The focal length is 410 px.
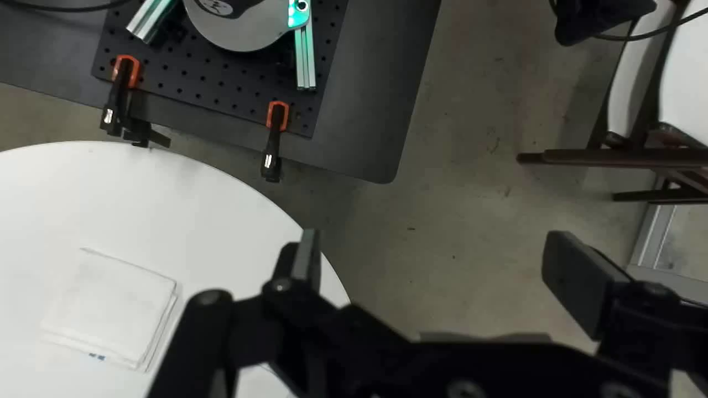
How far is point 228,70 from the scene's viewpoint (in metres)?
0.56

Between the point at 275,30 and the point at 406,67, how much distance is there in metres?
0.19

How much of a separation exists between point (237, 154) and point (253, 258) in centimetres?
77.2

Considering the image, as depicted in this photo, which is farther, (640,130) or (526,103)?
(526,103)

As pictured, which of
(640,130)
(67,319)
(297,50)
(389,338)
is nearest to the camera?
(389,338)

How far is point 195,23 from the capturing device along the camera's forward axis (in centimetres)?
53.2

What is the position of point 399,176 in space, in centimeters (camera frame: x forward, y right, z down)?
(147.9, 16.0, -8.4)

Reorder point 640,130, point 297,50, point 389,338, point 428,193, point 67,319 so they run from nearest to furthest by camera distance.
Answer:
point 389,338, point 297,50, point 67,319, point 640,130, point 428,193

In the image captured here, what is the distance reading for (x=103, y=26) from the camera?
1.810 feet

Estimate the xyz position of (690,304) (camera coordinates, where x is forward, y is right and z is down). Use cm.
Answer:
(11.7, 9.7, 3.0)

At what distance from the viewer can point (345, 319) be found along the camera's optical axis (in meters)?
0.09

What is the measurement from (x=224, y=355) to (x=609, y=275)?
115 mm

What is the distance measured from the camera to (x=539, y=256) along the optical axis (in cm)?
157.1

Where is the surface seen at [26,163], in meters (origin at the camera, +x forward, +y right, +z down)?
(0.636, -0.514, -0.056)

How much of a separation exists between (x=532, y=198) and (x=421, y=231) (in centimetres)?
45.4

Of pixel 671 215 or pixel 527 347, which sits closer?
pixel 527 347

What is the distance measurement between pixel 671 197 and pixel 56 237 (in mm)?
1644

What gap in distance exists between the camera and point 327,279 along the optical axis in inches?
27.90

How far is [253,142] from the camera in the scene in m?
0.58

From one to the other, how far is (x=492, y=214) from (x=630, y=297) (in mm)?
1488

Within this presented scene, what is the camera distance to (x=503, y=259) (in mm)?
1549

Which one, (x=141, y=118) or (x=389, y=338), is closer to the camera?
(x=389, y=338)

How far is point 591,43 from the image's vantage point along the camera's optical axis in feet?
5.05
